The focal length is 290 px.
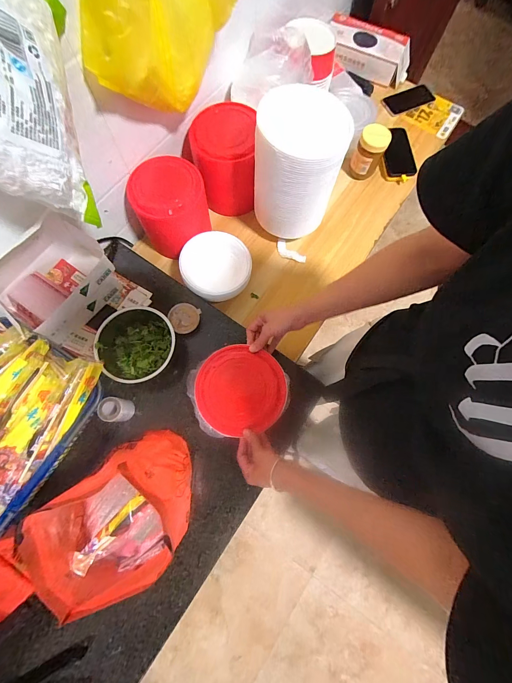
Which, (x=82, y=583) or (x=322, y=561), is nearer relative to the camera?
(x=82, y=583)

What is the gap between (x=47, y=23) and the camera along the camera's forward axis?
1.089ft

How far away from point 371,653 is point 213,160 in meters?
1.74

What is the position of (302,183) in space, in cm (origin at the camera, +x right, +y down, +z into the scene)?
(8.7, -29.7, 54.8)

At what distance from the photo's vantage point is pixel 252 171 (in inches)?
25.36

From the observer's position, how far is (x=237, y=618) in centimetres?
115.2

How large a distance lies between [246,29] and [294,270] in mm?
511

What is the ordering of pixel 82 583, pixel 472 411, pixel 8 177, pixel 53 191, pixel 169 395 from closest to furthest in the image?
1. pixel 472 411
2. pixel 8 177
3. pixel 53 191
4. pixel 82 583
5. pixel 169 395

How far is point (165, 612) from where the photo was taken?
19.24 inches

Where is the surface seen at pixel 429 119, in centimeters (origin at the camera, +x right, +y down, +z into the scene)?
(53.7, -68.4, 90.1)

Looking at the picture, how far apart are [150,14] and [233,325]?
48.2 cm

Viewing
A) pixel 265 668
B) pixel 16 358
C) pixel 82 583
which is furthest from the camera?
pixel 265 668

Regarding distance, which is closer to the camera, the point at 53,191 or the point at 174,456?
the point at 53,191

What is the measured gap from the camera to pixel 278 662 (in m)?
1.10

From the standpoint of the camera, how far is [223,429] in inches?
20.79

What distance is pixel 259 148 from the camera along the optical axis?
52.7 centimetres

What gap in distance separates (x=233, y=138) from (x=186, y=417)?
586mm

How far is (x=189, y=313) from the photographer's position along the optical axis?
1.968ft

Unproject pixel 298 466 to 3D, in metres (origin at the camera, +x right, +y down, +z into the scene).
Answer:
(0.066, 0.195, 0.457)

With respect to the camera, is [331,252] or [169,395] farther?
[331,252]

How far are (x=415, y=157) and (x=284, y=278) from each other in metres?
0.59

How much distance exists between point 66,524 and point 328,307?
53.0cm

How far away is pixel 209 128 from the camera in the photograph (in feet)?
2.00
